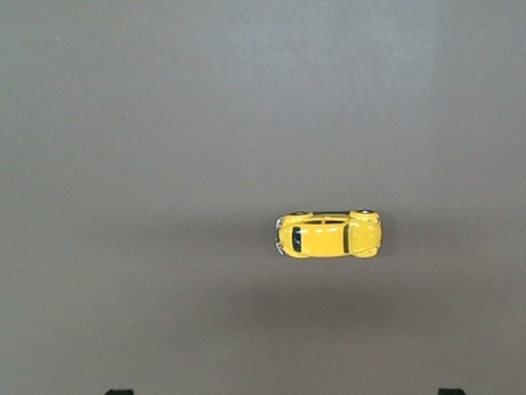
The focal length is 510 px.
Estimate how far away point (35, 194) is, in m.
0.54
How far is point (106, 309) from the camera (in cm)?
56.0
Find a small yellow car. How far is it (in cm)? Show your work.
Location: (328, 237)
Edge pixels: (276, 234), (381, 234)
Apparent span = 381 - 276 = 105 px
Physical span ~ 10.7 cm
Depth = focal length * physical span / apparent span = 510 * 10.7 / 105 = 52.0 cm
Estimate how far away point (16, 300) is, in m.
0.56
